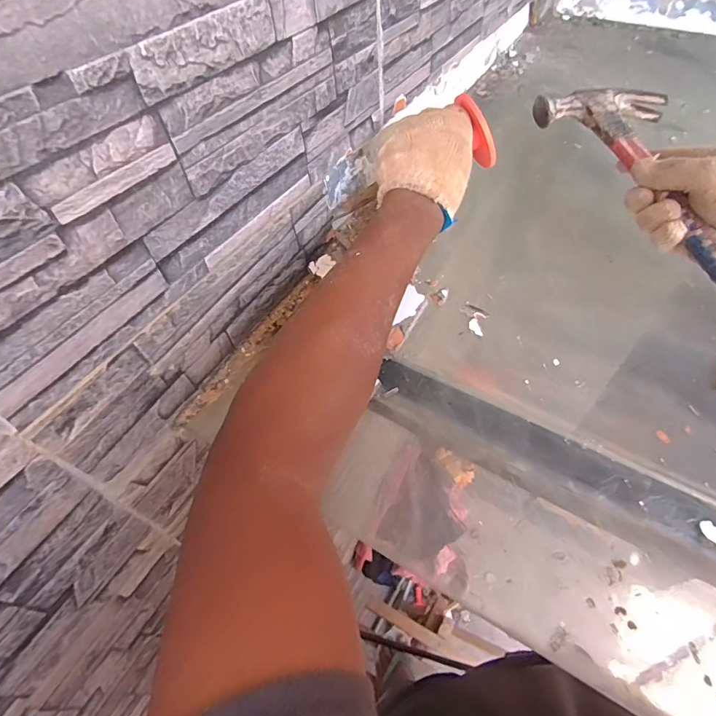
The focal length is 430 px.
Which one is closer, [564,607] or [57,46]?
[57,46]

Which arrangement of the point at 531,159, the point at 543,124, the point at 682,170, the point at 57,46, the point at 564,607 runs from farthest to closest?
the point at 531,159, the point at 543,124, the point at 682,170, the point at 564,607, the point at 57,46

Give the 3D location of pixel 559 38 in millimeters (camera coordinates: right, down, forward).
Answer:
(356, -564, 682)

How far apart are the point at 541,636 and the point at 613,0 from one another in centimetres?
97.7

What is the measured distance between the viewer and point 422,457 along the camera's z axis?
34.0 cm

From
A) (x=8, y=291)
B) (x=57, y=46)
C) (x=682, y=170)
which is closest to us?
(x=57, y=46)

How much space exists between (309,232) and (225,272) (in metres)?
0.107

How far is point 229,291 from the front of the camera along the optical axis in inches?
13.81

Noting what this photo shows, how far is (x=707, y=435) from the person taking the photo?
1.060 ft

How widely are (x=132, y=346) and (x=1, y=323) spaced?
7.9cm

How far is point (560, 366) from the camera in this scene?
1.204 feet

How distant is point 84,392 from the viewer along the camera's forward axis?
0.280 meters

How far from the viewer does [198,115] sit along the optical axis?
10.03 inches

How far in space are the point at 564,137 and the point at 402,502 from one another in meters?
0.516

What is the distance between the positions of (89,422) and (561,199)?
0.517 metres

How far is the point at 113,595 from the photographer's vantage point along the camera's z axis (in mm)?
396

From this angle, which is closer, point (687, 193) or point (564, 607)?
point (564, 607)

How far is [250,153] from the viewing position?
0.302 m

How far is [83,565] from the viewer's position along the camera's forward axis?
34.8 centimetres

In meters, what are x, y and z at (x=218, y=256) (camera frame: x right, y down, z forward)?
(-0.102, -0.079, 0.322)

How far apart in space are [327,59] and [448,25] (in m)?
0.236

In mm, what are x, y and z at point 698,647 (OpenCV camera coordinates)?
(202, 168, 262)
